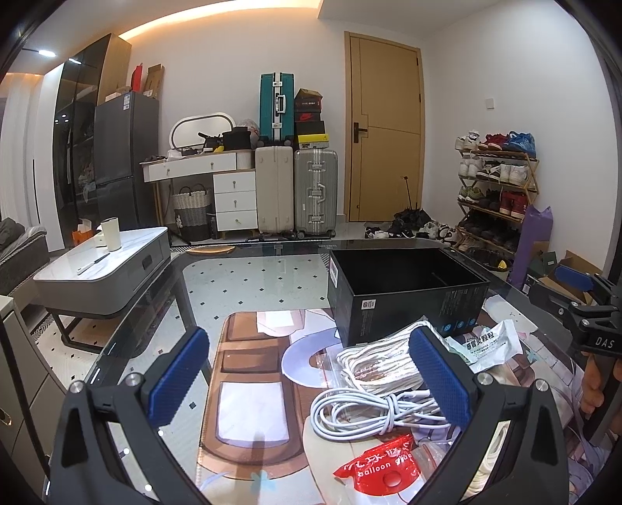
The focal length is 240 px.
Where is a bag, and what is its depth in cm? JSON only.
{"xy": [314, 165], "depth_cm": 174.7}
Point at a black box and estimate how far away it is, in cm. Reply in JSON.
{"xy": [446, 288], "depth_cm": 21.1}
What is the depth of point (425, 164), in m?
2.33
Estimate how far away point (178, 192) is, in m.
2.06
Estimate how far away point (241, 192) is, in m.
1.79
